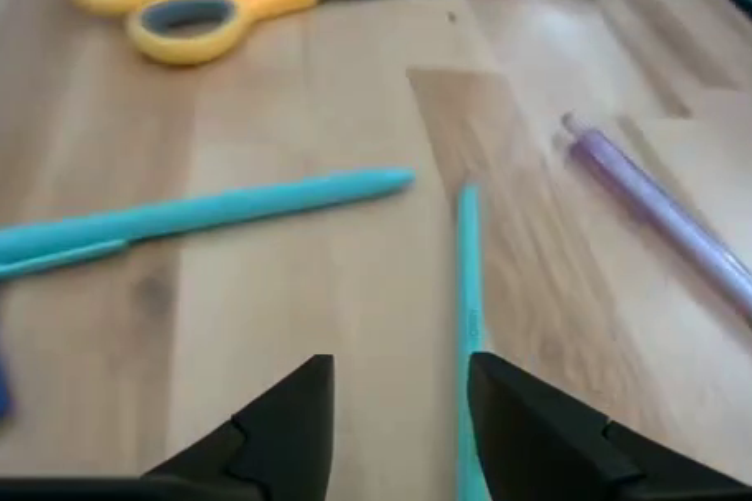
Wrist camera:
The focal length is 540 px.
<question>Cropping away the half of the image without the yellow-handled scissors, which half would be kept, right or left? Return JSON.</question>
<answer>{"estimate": "left"}</answer>
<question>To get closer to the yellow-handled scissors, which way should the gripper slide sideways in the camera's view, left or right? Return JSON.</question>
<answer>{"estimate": "left"}</answer>
